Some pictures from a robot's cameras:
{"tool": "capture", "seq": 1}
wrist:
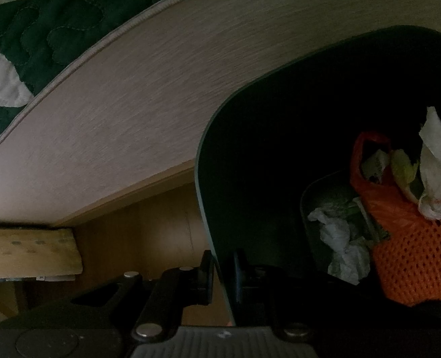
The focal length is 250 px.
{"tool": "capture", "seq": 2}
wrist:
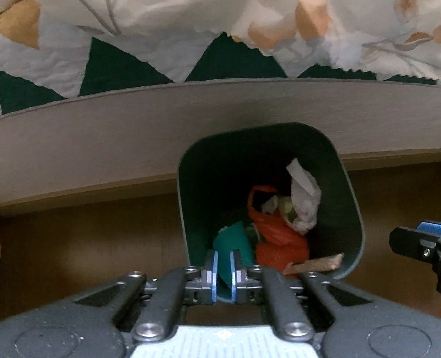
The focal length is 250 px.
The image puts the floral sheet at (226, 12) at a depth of 18.1 cm.
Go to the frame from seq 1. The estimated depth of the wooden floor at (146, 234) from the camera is 56.9 cm.
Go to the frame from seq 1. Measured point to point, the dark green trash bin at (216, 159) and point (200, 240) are 36.7 cm apart.
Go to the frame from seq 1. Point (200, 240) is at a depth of 49.4 cm.
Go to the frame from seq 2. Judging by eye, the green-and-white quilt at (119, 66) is 23.9 cm from the camera.
